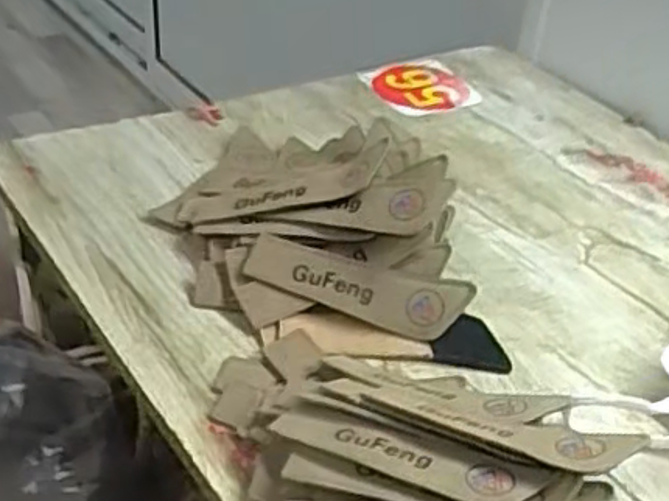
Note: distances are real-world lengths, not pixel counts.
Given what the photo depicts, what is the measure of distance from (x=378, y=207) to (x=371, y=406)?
6.87 inches

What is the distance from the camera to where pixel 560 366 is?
637 mm

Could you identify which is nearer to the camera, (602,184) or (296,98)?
(602,184)

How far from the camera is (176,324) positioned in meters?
0.634

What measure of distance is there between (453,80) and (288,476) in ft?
2.078

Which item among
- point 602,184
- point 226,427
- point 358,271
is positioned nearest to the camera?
point 226,427

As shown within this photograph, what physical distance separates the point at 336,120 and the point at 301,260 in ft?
1.050

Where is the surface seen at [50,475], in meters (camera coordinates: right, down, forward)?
(-0.270, 0.214, 0.855)

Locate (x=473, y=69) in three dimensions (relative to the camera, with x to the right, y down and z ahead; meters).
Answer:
(0.155, -0.198, 1.051)

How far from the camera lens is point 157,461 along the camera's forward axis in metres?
0.938

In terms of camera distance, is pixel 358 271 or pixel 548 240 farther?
pixel 548 240

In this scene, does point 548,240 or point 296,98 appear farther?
point 296,98

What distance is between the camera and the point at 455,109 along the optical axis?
0.970 m

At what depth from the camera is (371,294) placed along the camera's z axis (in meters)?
0.635

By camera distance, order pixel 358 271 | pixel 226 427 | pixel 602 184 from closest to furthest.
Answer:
1. pixel 226 427
2. pixel 358 271
3. pixel 602 184

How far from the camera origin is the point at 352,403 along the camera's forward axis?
526 millimetres

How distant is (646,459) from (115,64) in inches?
92.36

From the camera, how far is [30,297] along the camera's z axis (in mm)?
1276

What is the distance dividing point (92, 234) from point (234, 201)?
0.382 ft

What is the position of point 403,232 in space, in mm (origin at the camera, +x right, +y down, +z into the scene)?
(48, -11, 635)

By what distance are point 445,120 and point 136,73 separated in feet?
6.093

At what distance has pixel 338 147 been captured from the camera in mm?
818

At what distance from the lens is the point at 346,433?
20.00 inches
